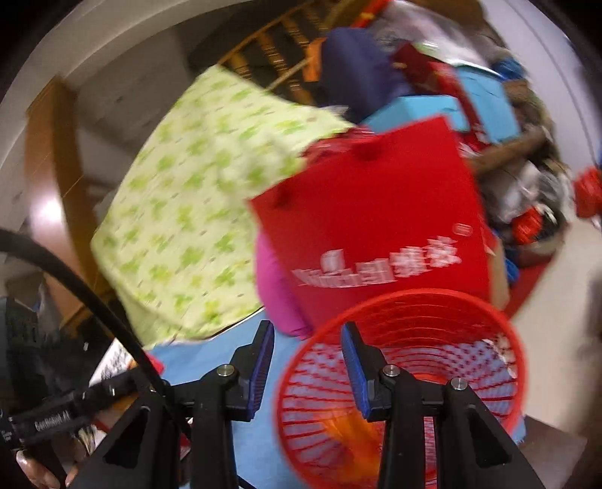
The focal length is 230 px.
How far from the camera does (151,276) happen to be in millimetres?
1000

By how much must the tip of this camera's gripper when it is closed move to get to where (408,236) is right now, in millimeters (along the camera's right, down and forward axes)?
(117, -70, 116)

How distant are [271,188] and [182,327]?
0.895 metres

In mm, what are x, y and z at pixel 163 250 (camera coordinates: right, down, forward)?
(-719, -76, 1020)

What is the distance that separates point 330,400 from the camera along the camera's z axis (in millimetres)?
226

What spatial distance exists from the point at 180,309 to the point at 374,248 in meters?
0.963

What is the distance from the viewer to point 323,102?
1.171 m

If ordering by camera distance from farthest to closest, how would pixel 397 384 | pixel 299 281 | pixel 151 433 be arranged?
pixel 299 281
pixel 397 384
pixel 151 433

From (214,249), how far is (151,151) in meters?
0.707

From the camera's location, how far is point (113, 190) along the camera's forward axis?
280.0cm

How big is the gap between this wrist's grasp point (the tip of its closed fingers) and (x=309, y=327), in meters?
0.427

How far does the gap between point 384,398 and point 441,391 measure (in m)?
0.023

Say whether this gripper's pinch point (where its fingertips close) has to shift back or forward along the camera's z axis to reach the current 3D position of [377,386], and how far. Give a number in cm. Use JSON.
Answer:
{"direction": "back", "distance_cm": 5.9}

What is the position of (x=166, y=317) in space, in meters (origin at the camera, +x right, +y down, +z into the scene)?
(-0.645, 0.242, 0.917)

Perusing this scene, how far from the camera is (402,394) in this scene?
0.061m

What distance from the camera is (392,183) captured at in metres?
0.223

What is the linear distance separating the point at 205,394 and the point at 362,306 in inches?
9.23

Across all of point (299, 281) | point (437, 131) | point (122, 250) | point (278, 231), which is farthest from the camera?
point (122, 250)

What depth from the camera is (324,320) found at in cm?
41.5

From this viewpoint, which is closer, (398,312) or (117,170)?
(398,312)

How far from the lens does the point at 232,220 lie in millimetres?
1067

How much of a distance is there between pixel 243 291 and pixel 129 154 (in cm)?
333.2

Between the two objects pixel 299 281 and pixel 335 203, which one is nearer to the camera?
pixel 335 203

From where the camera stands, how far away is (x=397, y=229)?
24.6 centimetres

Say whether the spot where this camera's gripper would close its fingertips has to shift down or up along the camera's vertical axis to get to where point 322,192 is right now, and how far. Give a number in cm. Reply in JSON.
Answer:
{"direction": "up", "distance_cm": 12.1}

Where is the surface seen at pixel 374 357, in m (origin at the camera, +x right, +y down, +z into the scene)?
(0.028, 0.037, 0.085)

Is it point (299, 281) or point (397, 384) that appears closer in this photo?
point (397, 384)
